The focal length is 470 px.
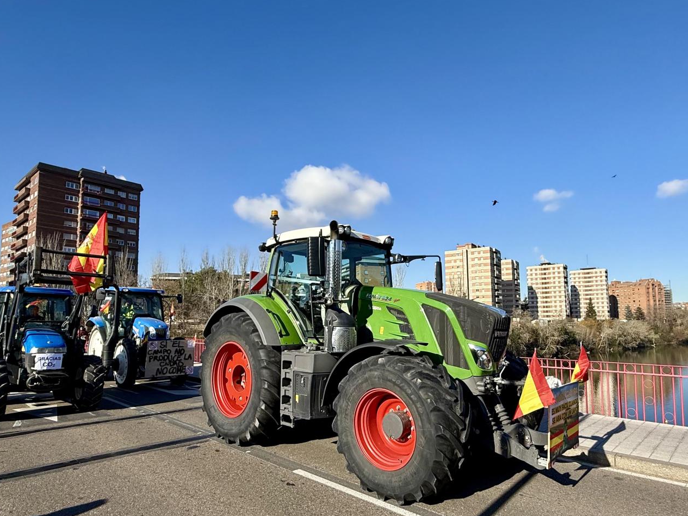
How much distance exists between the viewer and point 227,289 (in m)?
29.2

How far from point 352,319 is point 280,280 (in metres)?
1.64

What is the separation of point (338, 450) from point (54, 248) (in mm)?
48258

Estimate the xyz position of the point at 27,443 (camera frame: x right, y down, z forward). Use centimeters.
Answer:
(-394, 232, 578)

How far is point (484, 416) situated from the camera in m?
4.15

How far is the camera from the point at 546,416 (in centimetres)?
390

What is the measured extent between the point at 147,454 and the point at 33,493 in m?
1.29

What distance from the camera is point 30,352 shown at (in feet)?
24.2

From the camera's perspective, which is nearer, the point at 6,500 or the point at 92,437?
the point at 6,500

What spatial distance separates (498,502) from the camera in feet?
13.2

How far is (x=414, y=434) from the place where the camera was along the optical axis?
13.6ft

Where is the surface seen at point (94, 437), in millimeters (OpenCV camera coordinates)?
(-3253, 2350, 6069)

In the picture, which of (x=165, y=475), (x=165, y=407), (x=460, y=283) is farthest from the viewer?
(x=460, y=283)

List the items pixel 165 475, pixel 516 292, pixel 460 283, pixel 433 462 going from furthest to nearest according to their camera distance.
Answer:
pixel 516 292, pixel 460 283, pixel 165 475, pixel 433 462

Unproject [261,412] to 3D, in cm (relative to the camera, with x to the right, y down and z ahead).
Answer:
(-93, 176, 530)

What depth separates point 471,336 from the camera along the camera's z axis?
447 cm

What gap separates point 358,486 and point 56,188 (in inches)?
2775

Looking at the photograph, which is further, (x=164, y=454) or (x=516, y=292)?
(x=516, y=292)

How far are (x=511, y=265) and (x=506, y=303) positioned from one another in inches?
215

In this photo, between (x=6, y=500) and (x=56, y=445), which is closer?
(x=6, y=500)

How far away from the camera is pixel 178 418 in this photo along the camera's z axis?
7344 millimetres

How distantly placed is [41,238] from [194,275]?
1189 inches

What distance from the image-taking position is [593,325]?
43.9 m
